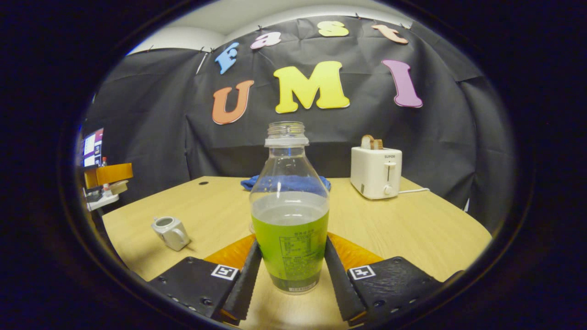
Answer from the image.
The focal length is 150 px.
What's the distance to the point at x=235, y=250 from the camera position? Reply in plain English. I'd estimate 0.095 m.
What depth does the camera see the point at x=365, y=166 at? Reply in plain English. Roughly 0.400 m.
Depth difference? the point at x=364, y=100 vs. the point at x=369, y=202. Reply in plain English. 0.151 m, approximately.
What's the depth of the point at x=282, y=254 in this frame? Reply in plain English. I'd say 0.095 m.
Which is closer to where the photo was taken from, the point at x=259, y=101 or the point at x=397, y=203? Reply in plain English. Looks like the point at x=397, y=203.
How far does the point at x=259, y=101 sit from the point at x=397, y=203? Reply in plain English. About 0.816 m apart.
